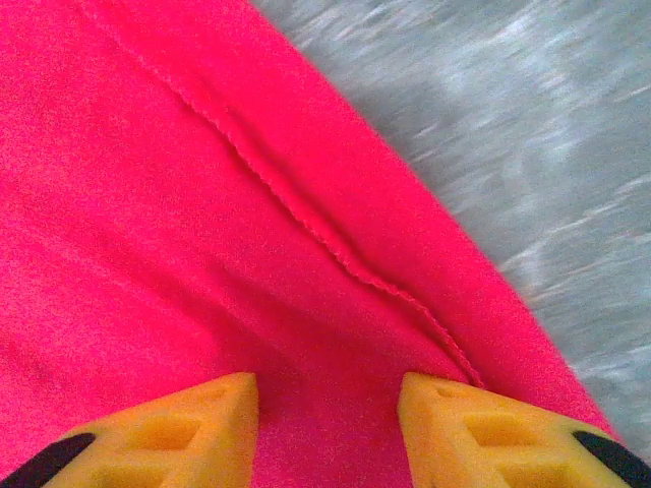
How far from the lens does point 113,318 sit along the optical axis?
9.4cm

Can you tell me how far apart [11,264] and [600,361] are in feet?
0.450

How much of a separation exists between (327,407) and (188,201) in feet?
0.189

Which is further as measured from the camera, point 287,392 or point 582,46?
point 287,392

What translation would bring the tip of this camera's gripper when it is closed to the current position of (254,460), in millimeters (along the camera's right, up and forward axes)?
(-19, -21, 7)

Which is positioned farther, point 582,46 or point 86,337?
point 86,337

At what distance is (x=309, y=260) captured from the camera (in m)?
0.085

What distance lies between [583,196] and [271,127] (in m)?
0.064

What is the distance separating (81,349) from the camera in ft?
0.321

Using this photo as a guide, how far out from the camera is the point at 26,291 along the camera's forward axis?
0.315ft

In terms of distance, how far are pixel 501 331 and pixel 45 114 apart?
0.107 meters

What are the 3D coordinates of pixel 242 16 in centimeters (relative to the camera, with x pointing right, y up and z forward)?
(-1.7, 4.3, 7.5)

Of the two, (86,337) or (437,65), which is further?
(86,337)

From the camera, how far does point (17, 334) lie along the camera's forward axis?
0.099 m

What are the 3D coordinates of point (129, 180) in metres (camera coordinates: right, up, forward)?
(-0.043, 0.013, 0.085)

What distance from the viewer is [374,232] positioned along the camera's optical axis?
8.2cm

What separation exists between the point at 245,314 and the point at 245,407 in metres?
0.019

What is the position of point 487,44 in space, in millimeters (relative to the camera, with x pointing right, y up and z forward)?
(30, 37, 74)

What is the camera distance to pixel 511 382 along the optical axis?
83mm

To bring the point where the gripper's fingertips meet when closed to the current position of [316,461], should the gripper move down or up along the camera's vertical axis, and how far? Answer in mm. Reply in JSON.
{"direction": "down", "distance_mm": 20}

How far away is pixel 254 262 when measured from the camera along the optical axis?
0.281 feet

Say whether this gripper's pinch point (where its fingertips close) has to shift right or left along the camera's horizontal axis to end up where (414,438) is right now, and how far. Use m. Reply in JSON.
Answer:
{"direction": "right", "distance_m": 0.018}

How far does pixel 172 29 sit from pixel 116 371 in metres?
0.080

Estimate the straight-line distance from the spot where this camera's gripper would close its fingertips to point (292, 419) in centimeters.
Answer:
1.4

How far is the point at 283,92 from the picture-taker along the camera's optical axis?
78 millimetres
